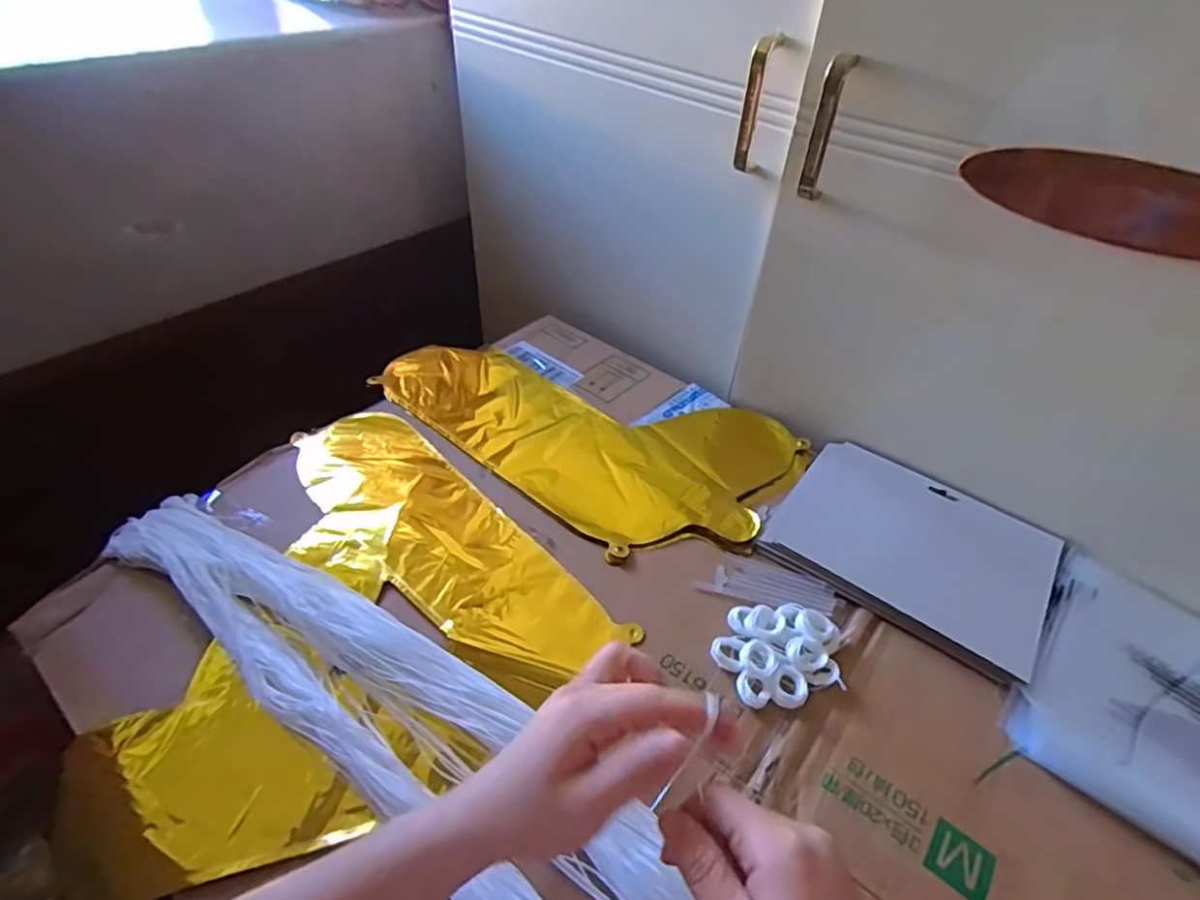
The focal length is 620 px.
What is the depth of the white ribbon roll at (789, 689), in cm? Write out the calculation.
Edge pixels: (789, 664), (789, 709)
True span ≈ 3.0 cm
Apparent span = 709 - 664 = 45 px
Distance = focal length * true span / apparent span = 620 * 3.0 / 45 = 41.3 cm
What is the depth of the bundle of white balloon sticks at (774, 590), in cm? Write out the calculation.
Edge pixels: (697, 581), (832, 616)
True span ≈ 11.0 cm
Apparent span = sqrt((832 - 697)^2 + (616 - 581)^2) = 139 px
Distance = focal length * true span / apparent span = 620 * 11.0 / 139 = 49.1 cm
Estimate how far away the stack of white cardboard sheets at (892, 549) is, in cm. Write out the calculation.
Edge pixels: (773, 510), (1040, 644)
True span ≈ 25.0 cm
Apparent span = sqrt((1040 - 773)^2 + (644 - 510)^2) = 299 px
Distance = focal length * true span / apparent span = 620 * 25.0 / 299 = 51.8 cm
